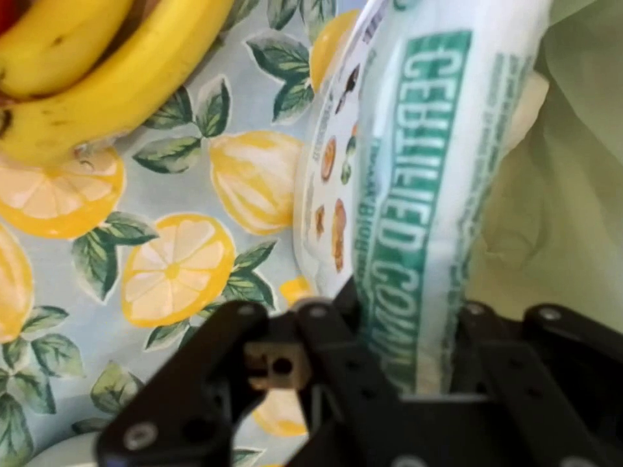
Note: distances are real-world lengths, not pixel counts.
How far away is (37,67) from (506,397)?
0.234 m

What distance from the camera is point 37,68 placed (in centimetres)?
21.8

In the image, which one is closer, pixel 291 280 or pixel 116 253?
pixel 116 253

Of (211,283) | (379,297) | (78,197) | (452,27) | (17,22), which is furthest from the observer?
(211,283)

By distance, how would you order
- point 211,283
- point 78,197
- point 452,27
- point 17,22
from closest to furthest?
point 452,27
point 17,22
point 78,197
point 211,283

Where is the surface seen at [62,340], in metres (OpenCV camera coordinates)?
(-0.162, 0.070, 0.304)

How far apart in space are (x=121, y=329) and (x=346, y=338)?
9.71 inches

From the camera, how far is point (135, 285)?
12.20 inches

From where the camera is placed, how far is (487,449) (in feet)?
0.277

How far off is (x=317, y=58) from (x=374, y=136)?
0.216 metres

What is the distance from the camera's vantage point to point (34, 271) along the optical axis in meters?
0.290

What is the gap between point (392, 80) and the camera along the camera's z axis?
11.1 centimetres

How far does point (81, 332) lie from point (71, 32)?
184mm

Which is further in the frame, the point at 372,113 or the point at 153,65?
the point at 153,65

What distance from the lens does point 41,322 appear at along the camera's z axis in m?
0.298

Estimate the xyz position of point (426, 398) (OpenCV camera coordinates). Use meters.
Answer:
(0.023, 0.034, 0.098)

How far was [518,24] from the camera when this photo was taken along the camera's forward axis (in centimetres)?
9.9

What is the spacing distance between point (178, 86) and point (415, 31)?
0.672 ft

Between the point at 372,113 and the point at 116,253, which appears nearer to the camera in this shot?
the point at 372,113

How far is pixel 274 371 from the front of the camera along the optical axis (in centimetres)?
11.8

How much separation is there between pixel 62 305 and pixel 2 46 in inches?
6.29

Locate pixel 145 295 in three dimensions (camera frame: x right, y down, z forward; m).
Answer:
(-0.110, 0.041, 0.313)

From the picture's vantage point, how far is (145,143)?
0.951ft
